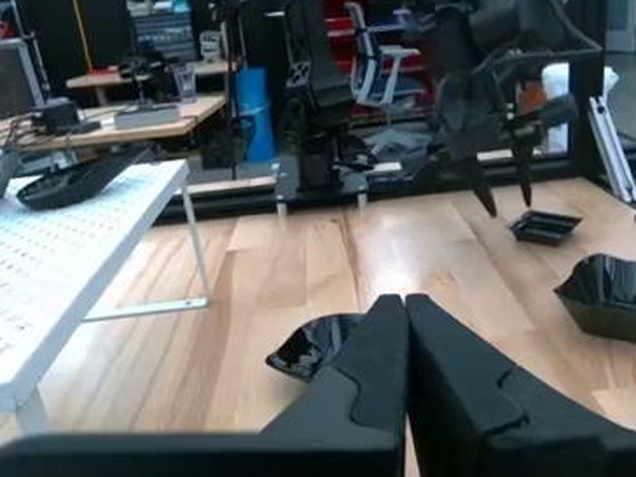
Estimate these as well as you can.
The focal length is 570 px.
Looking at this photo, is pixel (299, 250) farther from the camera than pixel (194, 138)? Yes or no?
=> no
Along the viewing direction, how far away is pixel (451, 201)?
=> 0.711 m
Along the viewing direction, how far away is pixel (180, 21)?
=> 3.578 m
